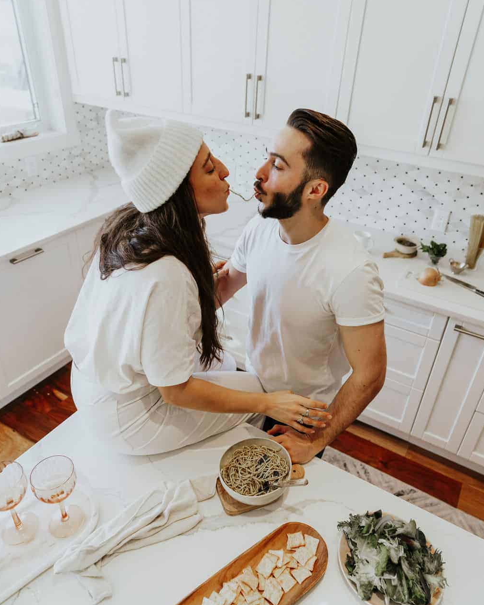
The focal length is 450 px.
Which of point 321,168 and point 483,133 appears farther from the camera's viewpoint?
point 483,133

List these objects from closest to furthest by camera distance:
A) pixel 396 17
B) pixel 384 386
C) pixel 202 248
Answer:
pixel 202 248
pixel 396 17
pixel 384 386

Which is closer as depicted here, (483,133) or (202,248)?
(202,248)

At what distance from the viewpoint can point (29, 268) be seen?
235 cm

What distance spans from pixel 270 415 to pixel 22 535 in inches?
25.2

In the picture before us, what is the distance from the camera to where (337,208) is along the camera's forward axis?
2658 mm

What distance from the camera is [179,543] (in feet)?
3.29

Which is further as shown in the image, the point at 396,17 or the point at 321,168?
the point at 396,17

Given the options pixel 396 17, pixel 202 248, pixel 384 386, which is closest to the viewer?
pixel 202 248

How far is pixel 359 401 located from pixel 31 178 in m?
2.56

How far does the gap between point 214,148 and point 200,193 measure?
6.30ft

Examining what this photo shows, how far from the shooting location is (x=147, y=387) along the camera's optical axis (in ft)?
3.98

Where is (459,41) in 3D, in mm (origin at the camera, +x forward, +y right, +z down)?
(1681, 811, -970)

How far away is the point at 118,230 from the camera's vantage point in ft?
4.03

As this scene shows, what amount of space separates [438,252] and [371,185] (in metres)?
0.55

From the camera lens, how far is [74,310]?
4.17ft

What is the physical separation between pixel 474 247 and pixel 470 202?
0.25 m

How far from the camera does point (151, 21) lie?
2343 mm

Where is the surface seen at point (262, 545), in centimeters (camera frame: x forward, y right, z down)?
(98, 4, 53)

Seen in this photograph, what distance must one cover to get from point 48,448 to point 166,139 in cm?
86

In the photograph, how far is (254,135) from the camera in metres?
2.33

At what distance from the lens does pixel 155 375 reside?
1084 mm

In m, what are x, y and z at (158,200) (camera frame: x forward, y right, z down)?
(1.12, -0.21, -0.25)
